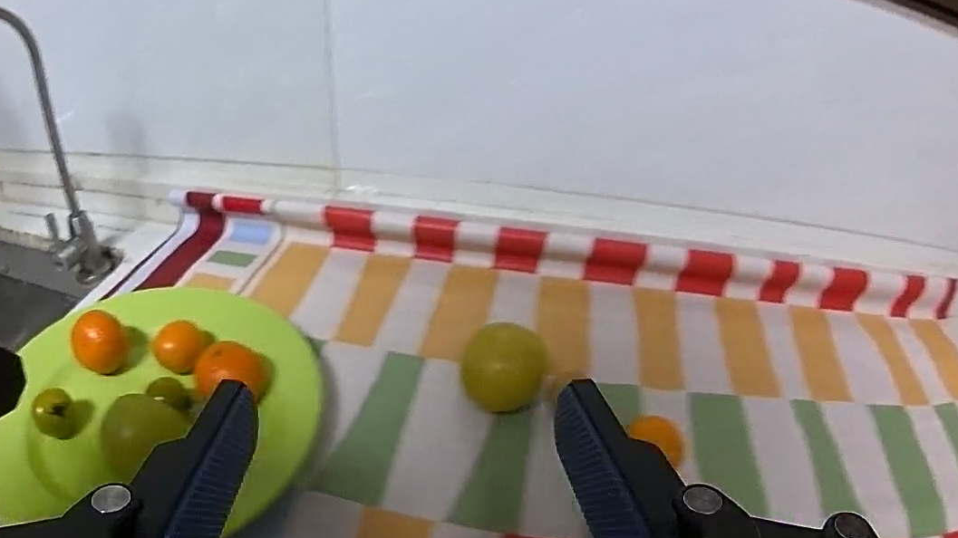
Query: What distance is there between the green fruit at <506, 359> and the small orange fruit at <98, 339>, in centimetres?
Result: 24 cm
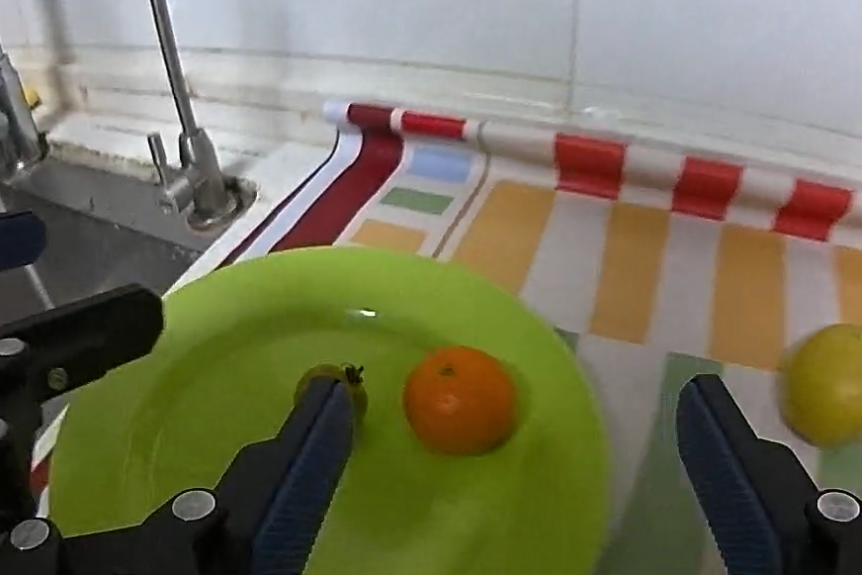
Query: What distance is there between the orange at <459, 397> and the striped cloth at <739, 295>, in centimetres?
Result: 17 cm
